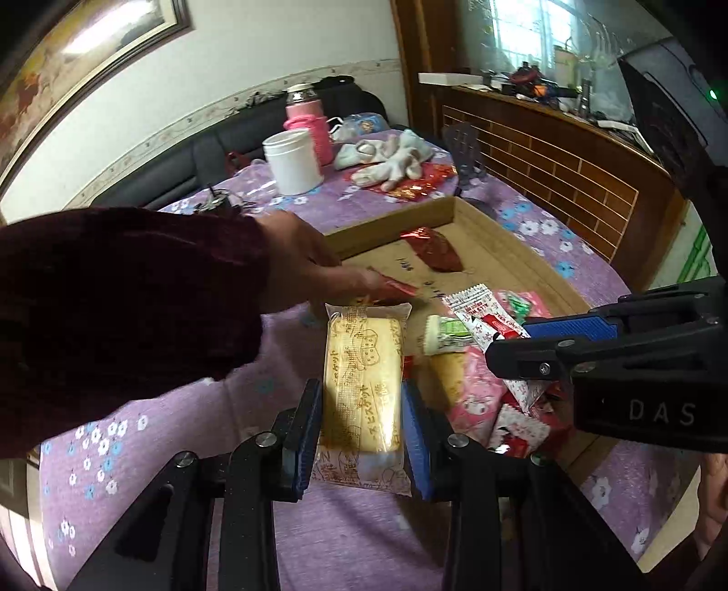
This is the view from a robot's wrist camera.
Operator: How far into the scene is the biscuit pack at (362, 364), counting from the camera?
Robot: 12.4 centimeters.
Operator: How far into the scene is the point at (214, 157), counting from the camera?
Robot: 113.4 centimeters.
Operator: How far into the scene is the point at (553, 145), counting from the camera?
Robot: 60.1 centimeters.
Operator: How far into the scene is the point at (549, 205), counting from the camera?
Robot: 75.8 centimeters.
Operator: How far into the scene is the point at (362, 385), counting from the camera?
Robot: 12.0 centimeters.
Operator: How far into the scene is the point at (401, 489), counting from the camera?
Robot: 10.0 centimeters.
